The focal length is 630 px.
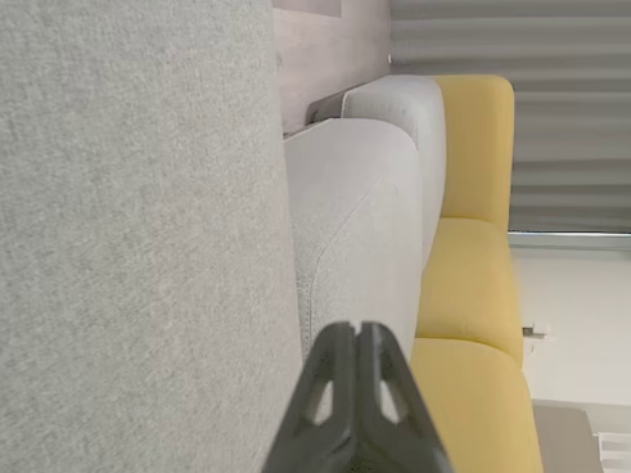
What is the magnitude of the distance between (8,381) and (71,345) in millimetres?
23

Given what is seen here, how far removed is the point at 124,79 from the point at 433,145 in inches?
78.00

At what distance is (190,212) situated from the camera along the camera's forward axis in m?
0.24

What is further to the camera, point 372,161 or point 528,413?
point 528,413

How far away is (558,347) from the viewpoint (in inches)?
88.43

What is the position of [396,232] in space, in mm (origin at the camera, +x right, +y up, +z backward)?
(139, 7, -1070)

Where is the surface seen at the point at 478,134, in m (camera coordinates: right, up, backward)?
(0.707, 0.440, -2.721)

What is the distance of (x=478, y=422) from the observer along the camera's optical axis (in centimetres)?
132.8

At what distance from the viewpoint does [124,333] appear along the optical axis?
0.19m

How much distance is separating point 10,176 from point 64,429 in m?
0.07

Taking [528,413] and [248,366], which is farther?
[528,413]

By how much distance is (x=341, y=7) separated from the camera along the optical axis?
2.23m

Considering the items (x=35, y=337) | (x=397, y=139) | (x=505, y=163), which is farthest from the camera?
(x=505, y=163)

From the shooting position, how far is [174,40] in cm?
23.2

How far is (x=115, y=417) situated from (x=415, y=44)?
3482mm

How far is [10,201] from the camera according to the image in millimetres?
149

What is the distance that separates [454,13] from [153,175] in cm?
343.7

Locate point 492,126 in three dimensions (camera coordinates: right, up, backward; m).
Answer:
(0.765, 0.472, -2.711)

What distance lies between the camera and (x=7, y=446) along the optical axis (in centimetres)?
14.3

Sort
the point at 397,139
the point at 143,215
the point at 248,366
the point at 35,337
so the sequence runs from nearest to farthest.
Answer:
the point at 35,337 < the point at 143,215 < the point at 248,366 < the point at 397,139

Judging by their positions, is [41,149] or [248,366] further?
[248,366]

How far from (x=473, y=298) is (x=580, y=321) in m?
0.77

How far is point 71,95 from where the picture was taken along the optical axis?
0.17 metres
